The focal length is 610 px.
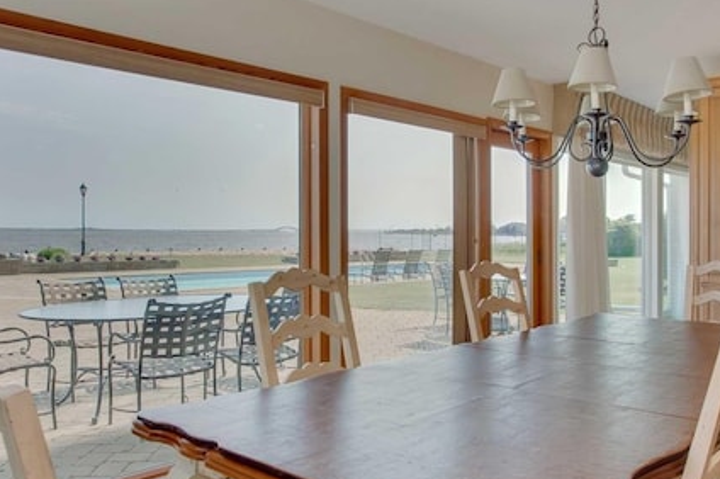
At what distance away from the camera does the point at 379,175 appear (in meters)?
3.94

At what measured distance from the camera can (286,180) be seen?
3.48m

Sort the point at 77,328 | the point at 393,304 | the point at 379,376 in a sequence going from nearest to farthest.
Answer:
1. the point at 379,376
2. the point at 77,328
3. the point at 393,304

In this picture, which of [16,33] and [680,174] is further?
[680,174]

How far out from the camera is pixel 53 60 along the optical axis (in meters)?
2.58

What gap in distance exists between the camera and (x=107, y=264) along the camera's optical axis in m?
2.86

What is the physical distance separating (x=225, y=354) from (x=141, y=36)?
170 cm

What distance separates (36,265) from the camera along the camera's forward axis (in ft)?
8.62

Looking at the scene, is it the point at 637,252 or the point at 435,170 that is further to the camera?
the point at 637,252

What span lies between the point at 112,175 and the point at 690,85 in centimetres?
242

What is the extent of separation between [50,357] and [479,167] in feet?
10.1

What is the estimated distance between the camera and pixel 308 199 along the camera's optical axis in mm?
3471

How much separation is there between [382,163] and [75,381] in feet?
7.11

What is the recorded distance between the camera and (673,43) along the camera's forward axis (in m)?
3.95

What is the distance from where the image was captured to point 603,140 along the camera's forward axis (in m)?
2.27

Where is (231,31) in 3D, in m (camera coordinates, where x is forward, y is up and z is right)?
(3.03, 1.03, -0.63)

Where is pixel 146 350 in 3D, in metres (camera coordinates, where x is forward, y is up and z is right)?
(3.09, -0.56, -1.07)

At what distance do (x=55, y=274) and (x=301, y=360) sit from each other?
4.30 ft

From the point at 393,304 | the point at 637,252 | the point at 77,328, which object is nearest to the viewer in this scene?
the point at 77,328

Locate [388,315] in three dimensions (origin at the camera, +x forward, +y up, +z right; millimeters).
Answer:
(4131, -513, 192)

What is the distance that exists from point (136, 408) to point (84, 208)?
1086 millimetres

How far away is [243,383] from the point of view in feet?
11.5

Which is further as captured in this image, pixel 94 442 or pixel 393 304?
pixel 393 304
